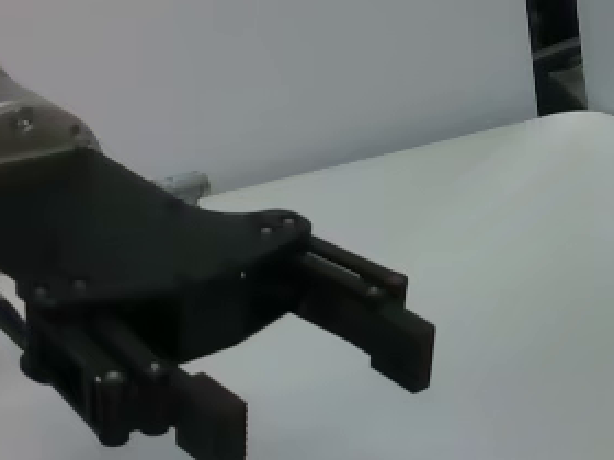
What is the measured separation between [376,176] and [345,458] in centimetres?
38.5

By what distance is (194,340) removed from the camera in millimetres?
380

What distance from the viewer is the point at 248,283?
38.5 centimetres

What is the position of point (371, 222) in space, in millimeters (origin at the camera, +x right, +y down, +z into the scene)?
(37, -5, 776)

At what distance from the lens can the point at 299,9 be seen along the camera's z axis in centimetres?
88.1

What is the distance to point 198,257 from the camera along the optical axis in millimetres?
383

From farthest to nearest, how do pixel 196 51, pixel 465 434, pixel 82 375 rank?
1. pixel 196 51
2. pixel 465 434
3. pixel 82 375

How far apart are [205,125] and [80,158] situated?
1.473 ft

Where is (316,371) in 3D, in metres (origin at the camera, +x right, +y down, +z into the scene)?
(0.004, 0.062, 0.586)

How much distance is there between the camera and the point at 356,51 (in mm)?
899

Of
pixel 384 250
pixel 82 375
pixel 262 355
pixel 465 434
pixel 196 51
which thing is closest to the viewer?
pixel 82 375

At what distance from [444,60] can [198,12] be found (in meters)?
0.174

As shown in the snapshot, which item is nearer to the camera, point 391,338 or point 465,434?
point 391,338

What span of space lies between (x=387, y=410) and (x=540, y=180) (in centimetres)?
30.7

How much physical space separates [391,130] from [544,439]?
0.456 meters

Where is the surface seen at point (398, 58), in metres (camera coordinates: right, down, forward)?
(0.062, -0.118, 0.909)

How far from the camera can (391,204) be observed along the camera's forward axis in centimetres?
80.3

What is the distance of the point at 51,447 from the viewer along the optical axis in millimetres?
558

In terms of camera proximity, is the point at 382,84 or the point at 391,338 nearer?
the point at 391,338

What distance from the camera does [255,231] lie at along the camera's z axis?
0.398 metres

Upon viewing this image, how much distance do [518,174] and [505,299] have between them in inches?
8.07

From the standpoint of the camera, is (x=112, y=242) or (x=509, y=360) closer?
(x=112, y=242)

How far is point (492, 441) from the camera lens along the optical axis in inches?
19.46
